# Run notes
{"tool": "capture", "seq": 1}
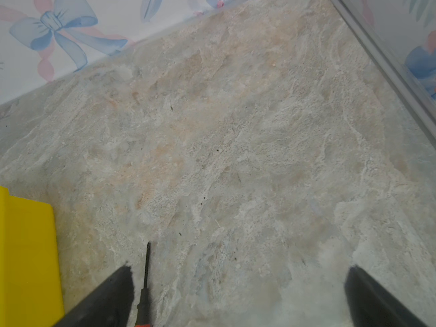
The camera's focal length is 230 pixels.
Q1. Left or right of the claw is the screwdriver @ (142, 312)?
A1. The lateral correction needed for the screwdriver @ (142, 312) is to the left.

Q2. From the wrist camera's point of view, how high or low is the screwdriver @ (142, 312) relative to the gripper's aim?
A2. Measured in the wrist cam image, the screwdriver @ (142, 312)'s vertical distance from the end effector's aim line is 185 mm down.

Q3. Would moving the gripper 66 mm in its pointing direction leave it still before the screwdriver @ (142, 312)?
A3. yes

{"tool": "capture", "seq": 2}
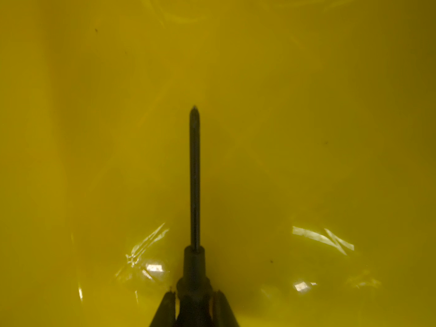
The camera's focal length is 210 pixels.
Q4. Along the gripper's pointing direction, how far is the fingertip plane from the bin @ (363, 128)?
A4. The forward offset of the bin @ (363, 128) from the gripper's fingertips along the approach axis is 10 mm.

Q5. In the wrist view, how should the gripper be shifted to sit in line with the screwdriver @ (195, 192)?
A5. For the TCP to aim directly at the screwdriver @ (195, 192), the required in-plane correction is 1 mm right and 48 mm up.

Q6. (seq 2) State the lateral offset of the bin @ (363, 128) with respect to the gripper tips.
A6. Seen from the wrist camera, the bin @ (363, 128) is offset from the fingertips by 59 mm right.

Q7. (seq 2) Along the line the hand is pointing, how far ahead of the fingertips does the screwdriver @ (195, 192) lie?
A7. The gripper's remaining advance to be level with the screwdriver @ (195, 192) is 11 mm.

